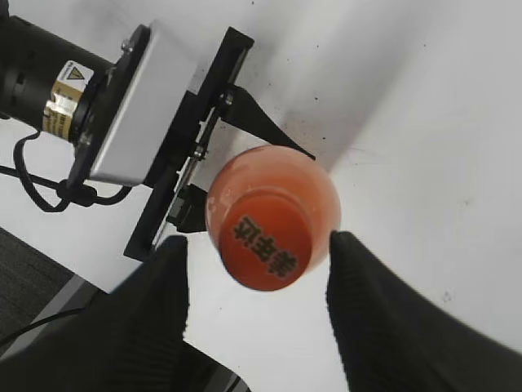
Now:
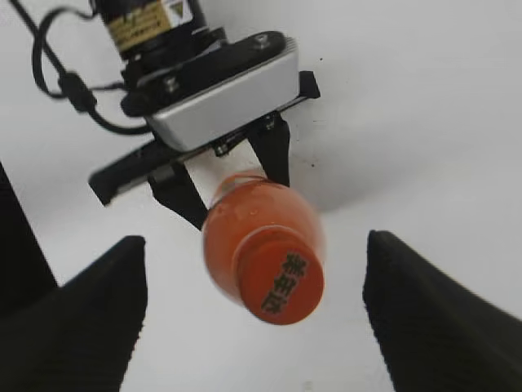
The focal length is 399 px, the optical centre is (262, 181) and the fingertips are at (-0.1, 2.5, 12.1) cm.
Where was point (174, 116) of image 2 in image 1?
[102, 164]
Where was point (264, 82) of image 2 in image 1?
[154, 73]
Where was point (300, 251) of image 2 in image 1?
[271, 202]
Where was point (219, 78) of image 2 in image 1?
[119, 104]
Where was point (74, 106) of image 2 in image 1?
[80, 204]
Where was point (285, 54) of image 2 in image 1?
[152, 38]
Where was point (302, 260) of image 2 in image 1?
[272, 210]
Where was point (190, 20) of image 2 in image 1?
[92, 73]
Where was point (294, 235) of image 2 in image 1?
[266, 190]
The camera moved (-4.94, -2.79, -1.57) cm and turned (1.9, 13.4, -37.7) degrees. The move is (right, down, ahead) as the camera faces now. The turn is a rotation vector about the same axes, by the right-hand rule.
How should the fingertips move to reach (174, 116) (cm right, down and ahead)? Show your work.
Same point in image 1: (102, 164)
Lens distortion: small
Corrected for the turn = (102, 164) rotated by (-1.9, -13.4, 37.7) degrees = (36, 38)
Disparity in x = 36 − 174 = -138 px
Pixels from centre = 36 − 262 = -226 px
Depth = (focal length × move right − pixels from centre × move ahead) ÷ disparity = (399 × (-4.94) − (-226) × (-1.57)) ÷ (-138) = (-1971.06 − 354.82) ÷ (-138) = -2325.88 ÷ (-138) = 16.9 cm
Right of the camera = (x − centre x) × depth ÷ focal length = (174 − 262) × 16.9 ÷ 399 = -3.7 cm
Down from the camera = (y − centre y) × depth ÷ focal length = (116 − 181) × 16.9 ÷ 399 = -2.8 cm
Offset = (right, down, depth) − fingertips = (-3.7, -2.8, 16.9) − (-0.1, 2.5, 12.1) = (-3.6, -5.3, 4.8) cm
Between the fingers? no
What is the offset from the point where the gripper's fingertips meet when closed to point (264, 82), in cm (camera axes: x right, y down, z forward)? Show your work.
Same point in image 1: (154, 73)
Lens distortion: small
Corrected for the turn = (154, 73) rotated by (-1.9, -13.4, 37.7) degrees = (148, 3)
Disparity in x = 148 − 264 = -116 px
Pixels from centre = 148 − 262 = -114 px
Depth = (focal length × move right − pixels from centre × move ahead) ÷ disparity = (399 × (-4.94) − (-114) × (-1.57)) ÷ (-116) = (-1971.06 − 178.98) ÷ (-116) = -2150.04 ÷ (-116) = 18.5 cm
Right of the camera = (x − centre x) × depth ÷ focal length = (264 − 262) × 18.5 ÷ 399 = 0.1 cm
Down from the camera = (y − centre y) × depth ÷ focal length = (82 − 181) × 18.5 ÷ 399 = -4.6 cm
Offset = (right, down, depth) − fingertips = (0.1, -4.6, 18.5) − (-0.1, 2.5, 12.1) = (0.2, -7.1, 6.4) cm
Between the fingers? no
